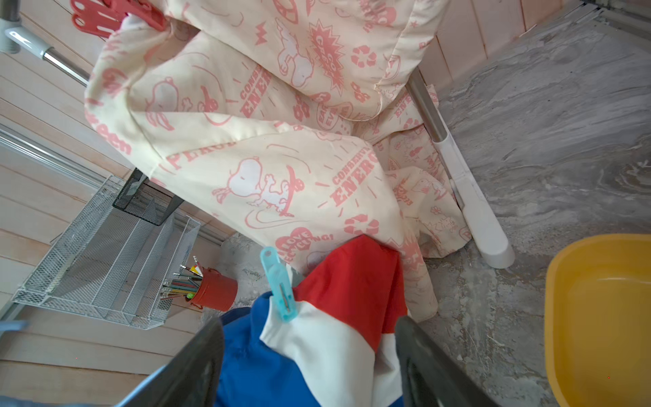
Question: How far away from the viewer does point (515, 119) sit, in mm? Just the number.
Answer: 373

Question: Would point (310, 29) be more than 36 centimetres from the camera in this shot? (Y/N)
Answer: N.

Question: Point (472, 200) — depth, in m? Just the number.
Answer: 0.319

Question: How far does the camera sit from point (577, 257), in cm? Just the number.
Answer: 21.7

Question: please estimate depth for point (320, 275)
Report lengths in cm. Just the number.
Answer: 18.1

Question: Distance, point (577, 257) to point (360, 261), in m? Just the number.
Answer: 0.219

